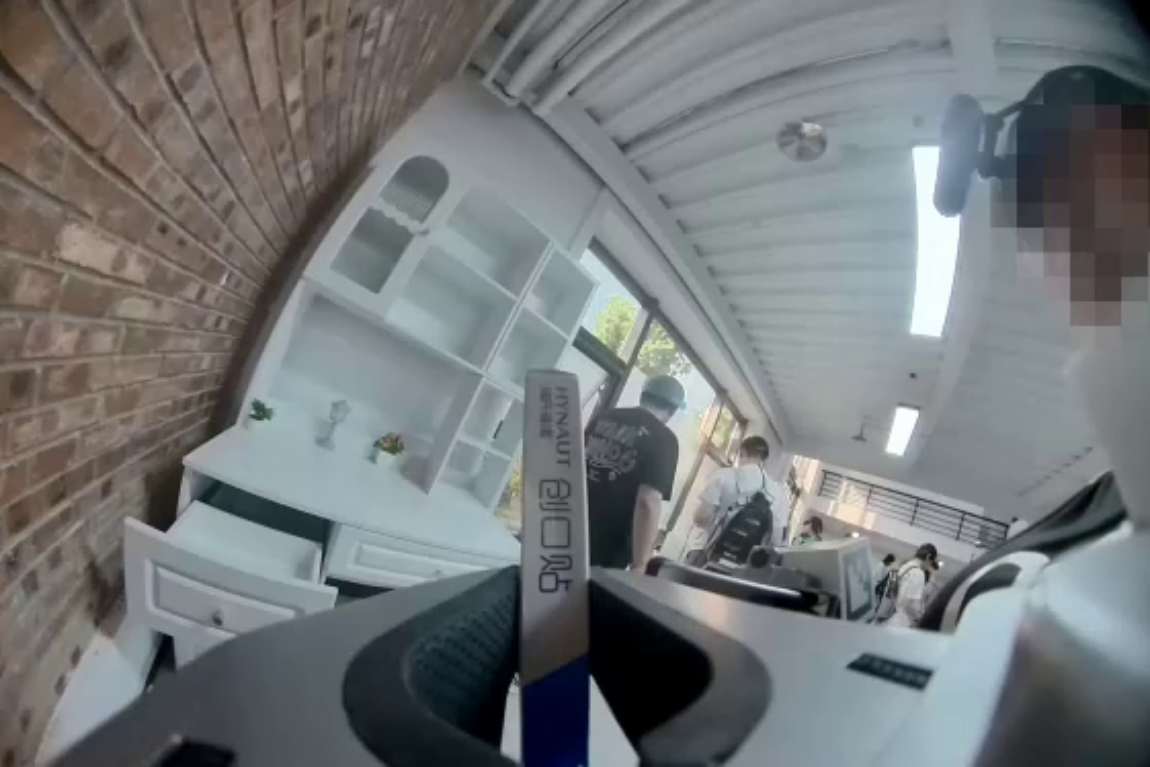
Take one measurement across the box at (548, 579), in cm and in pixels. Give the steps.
True size ≈ 2.2 cm
Opposite edges: (521, 579), (587, 579)
Size in pixels = 587 - 521 = 66 px
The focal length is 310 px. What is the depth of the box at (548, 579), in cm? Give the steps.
Distance from the camera = focal length · true size / size in pixels = 310 · 2.2 / 66 = 10.3 cm
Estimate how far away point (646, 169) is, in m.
1.63
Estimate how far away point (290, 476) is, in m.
0.67
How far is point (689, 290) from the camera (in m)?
2.26
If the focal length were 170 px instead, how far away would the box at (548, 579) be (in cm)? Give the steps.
Distance from the camera = focal length · true size / size in pixels = 170 · 2.2 / 66 = 5.7 cm
